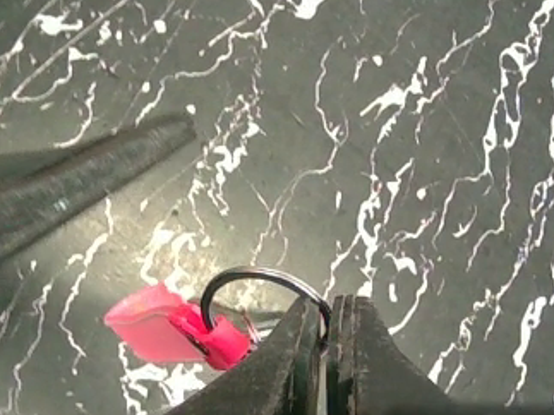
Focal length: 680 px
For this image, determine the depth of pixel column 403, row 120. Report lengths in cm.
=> 43.7 cm
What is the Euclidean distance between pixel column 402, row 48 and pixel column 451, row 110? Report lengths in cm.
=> 5.3 cm
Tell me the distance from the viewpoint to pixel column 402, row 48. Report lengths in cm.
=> 44.1 cm
